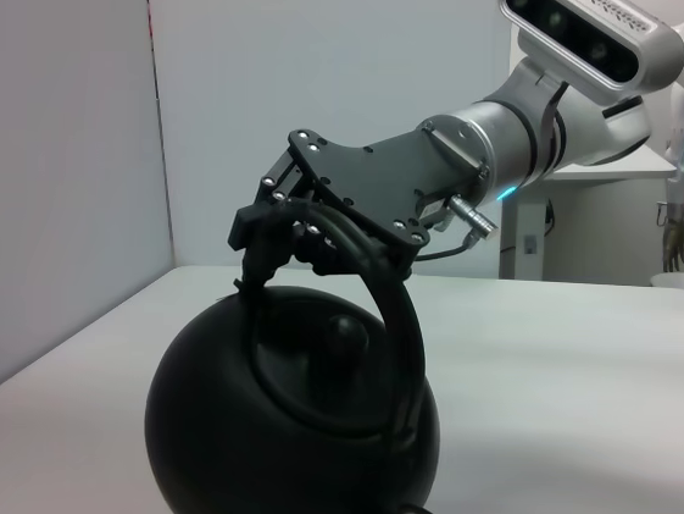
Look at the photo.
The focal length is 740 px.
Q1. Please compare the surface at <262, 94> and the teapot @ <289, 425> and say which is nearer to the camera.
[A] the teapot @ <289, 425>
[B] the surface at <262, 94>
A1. [A]

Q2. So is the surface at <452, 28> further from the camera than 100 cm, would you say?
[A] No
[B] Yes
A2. [A]

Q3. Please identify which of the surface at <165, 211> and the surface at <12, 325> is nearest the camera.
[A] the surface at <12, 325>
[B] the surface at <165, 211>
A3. [A]

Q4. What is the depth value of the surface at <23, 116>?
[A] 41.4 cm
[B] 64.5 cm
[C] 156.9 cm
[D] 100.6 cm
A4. [B]

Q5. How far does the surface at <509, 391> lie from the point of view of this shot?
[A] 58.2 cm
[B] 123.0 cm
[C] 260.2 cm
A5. [A]

